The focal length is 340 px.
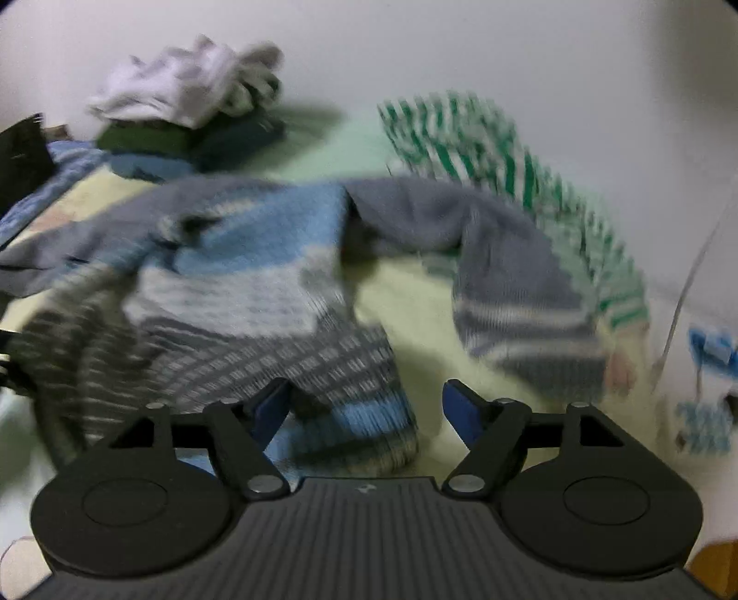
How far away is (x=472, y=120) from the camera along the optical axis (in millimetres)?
315

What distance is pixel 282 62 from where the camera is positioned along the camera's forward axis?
43.9 cm

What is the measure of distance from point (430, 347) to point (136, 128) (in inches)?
15.46

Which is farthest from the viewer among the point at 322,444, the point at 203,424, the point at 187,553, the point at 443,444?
the point at 443,444

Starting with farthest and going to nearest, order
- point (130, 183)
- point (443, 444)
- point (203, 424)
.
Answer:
point (130, 183), point (443, 444), point (203, 424)

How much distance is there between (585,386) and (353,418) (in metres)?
0.14

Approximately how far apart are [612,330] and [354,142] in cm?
39.0

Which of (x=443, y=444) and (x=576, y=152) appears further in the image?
(x=576, y=152)

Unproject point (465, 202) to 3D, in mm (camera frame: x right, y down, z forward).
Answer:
(75, -75, 257)

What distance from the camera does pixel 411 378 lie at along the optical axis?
0.674 ft

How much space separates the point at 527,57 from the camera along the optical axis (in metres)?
0.33

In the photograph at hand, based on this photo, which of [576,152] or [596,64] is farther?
[576,152]

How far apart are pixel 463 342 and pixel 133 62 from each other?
514 mm

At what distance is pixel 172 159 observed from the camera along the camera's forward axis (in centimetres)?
31.6

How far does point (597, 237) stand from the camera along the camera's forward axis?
0.28m

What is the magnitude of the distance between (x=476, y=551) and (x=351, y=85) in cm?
54.3

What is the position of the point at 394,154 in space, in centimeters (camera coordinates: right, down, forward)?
(3.2, -18.6, 41.8)

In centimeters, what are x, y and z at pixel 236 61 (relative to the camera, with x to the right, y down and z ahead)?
(-14.6, -25.7, 28.5)

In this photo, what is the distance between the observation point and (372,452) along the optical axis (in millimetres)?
135

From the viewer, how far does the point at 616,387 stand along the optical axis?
7.79 inches

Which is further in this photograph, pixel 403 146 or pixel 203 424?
pixel 403 146

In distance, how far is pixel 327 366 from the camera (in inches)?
5.48

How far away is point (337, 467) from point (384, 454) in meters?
0.02
